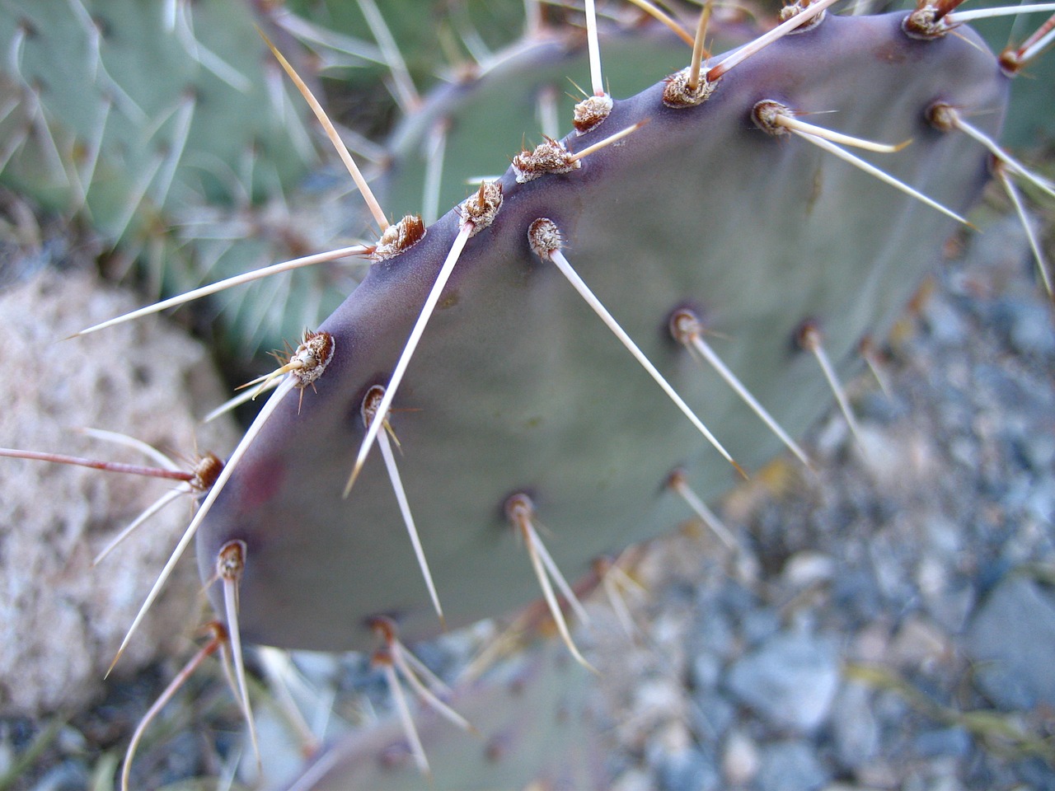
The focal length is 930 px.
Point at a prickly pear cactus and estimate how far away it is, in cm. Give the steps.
Pixel: (572, 368)
Endpoints: (243, 602), (990, 58)
Apparent span = sqrt((990 - 243)^2 + (602 - 58)^2) = 924 px
Actual span ≈ 14.9 cm
Distance from the camera = focal length * actual span / apparent span = 930 * 14.9 / 924 = 15.0 cm
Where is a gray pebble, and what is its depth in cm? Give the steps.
Pixel: (788, 681)
Endpoints: (728, 685), (837, 677)
Apparent span = sqrt((837 - 728)^2 + (685 - 677)^2) = 109 px
Actual span ≈ 3.0 cm
Distance from the camera = focal length * actual span / apparent span = 930 * 3.0 / 109 = 25.6 cm
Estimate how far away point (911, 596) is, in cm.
26.6
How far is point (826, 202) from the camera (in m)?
0.156
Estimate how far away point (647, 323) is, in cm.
15.2
